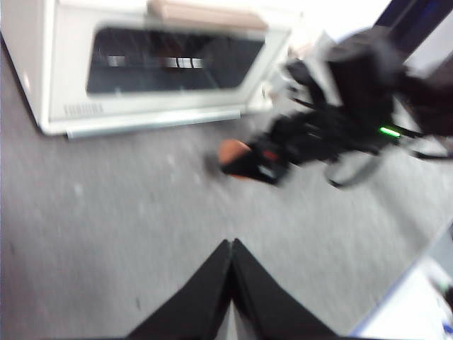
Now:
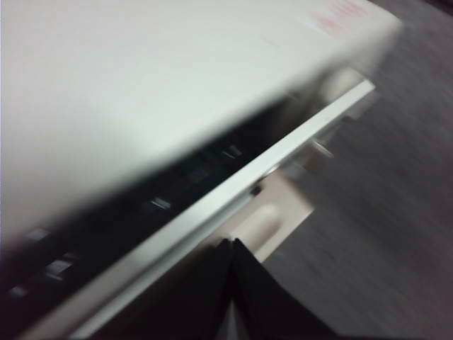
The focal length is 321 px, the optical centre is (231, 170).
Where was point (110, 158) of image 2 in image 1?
out of view
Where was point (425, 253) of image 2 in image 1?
[318, 184]
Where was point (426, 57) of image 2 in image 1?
hidden
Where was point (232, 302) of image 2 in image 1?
on the gripper
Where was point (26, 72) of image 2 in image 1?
out of view
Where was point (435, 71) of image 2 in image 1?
hidden
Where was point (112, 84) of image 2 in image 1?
out of view
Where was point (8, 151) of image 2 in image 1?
out of view
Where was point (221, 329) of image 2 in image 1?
on the gripper
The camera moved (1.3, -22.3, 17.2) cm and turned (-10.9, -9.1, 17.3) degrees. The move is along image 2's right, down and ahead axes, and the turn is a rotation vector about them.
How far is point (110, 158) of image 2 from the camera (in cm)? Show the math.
Same point in image 1: out of view, so can't triangulate
Depth ≈ 11.6 cm
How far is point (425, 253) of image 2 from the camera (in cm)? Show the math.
Same point in image 1: (318, 184)
Lens distortion: small
Corrected for the turn = (318, 184) rotated by (10.9, 9.1, -17.3) degrees = (368, 86)
Shift in y = 86 - 253 = -167 px
Pixels from centre = 86 - 170 = -84 px
Depth = (focal length × move down - pixels from centre × move ahead) / shift = (321 × (-22.3) - (-84) × 17.2) / (-167) = (-7158.3 - (-1444.8)) / (-167) = -5713.5 / (-167) = 34.2 cm
